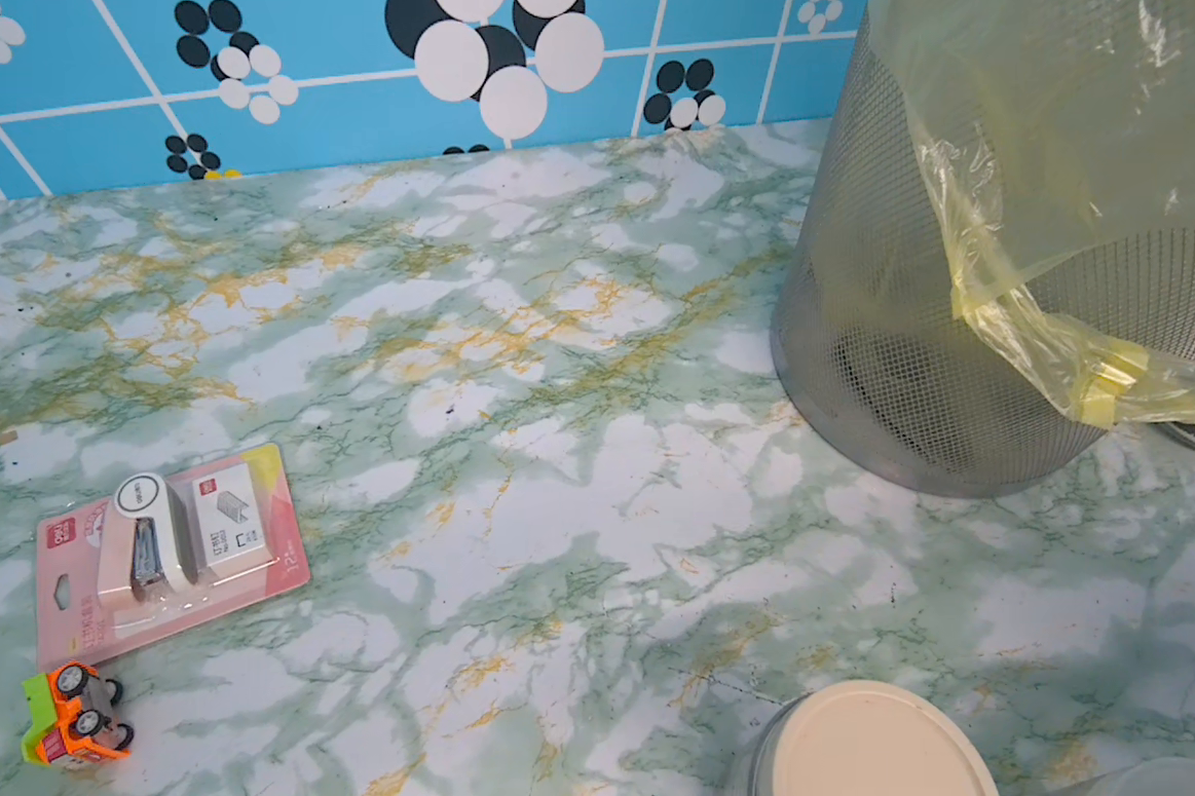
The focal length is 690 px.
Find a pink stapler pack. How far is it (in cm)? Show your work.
Pixel: (187, 548)
Opposite edges: (130, 476), (183, 630)
Apparent span = √((183 - 130)² + (630 - 476)²) = 163 px
Real span ≈ 8.6 cm
Depth = focal length · real span / apparent span = 690 · 8.6 / 163 = 36.4 cm
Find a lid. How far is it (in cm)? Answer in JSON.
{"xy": [871, 770], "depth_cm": 24.7}
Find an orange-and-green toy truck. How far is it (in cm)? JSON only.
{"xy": [77, 732], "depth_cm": 32.6}
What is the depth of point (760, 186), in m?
0.588
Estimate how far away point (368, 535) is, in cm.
40.6
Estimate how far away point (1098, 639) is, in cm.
39.3
